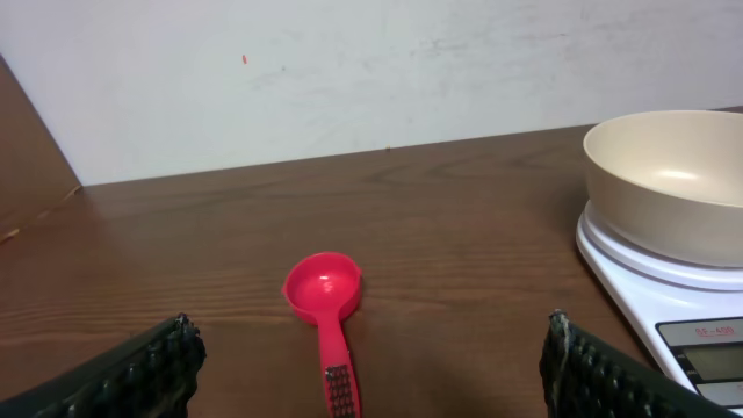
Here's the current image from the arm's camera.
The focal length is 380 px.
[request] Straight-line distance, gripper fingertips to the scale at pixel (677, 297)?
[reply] 0.275 metres
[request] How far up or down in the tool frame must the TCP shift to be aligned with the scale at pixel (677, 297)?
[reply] 0.100 metres down
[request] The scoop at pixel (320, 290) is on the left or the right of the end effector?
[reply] left
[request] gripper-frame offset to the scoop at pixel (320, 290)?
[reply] 0.048 metres left, then 0.144 metres down, then 0.203 metres forward
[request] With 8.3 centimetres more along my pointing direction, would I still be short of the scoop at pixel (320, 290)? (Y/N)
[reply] Y
